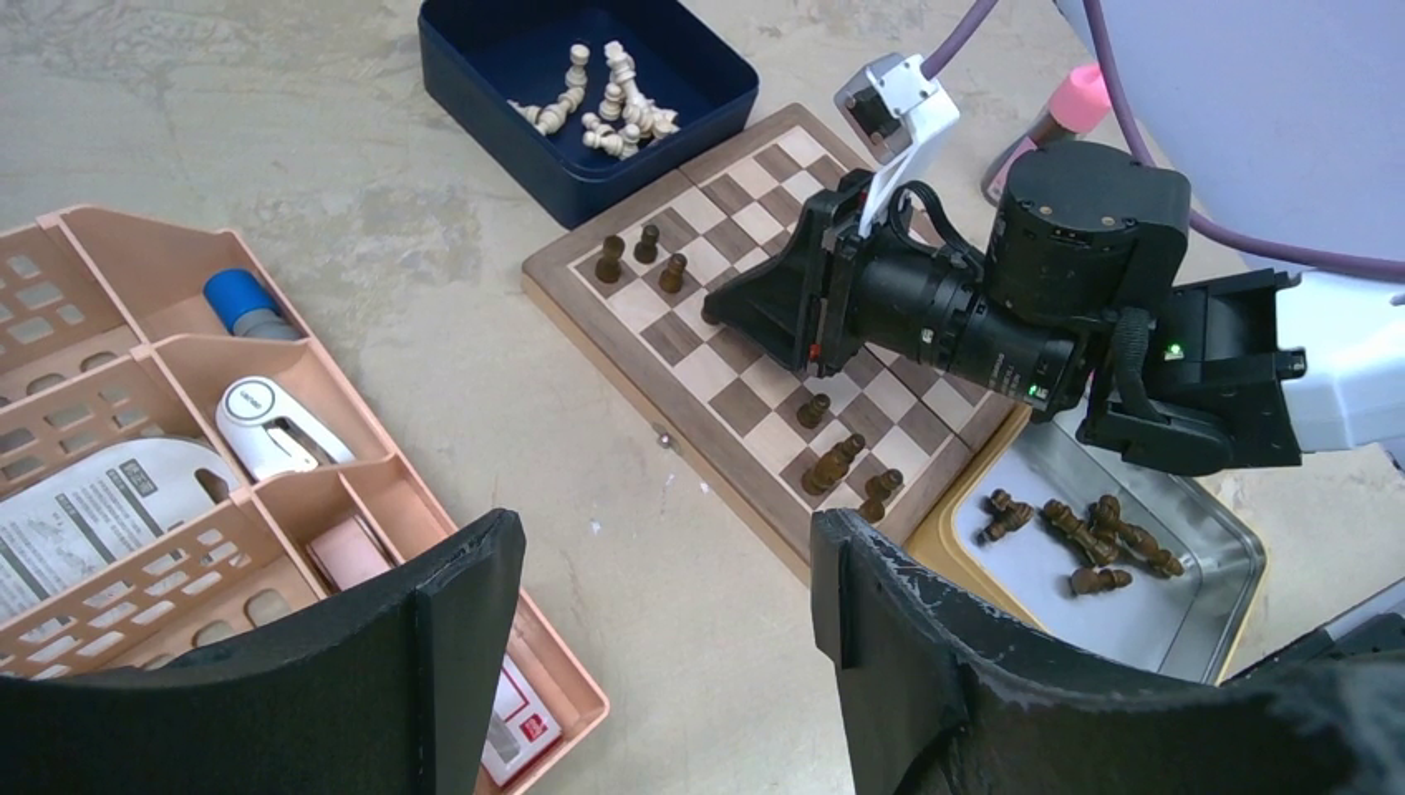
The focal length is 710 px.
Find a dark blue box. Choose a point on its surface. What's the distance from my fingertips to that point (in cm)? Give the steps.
Where the fingertips would meet: pixel (675, 525), depth ~ 14.8 cm
Dark blue box: pixel (494, 45), depth ~ 54.2 cm
Ahead = object depth - fingertip depth = 54.2 - 14.8 = 39.4 cm
Right of the fingertips ~ -16.0 cm
Down from the fingertips ~ -30.0 cm
Distance = sqrt(ahead**2 + right**2 + down**2) = sqrt(39.4**2 + (-16.0)**2 + (-30.0)**2) = 52.0 cm
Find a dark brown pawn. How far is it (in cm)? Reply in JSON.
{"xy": [607, 265], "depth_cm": 44.7}
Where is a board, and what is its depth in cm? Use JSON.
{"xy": [700, 380], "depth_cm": 44.2}
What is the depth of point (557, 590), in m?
0.389
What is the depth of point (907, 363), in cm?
49.1
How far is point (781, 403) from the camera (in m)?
0.451
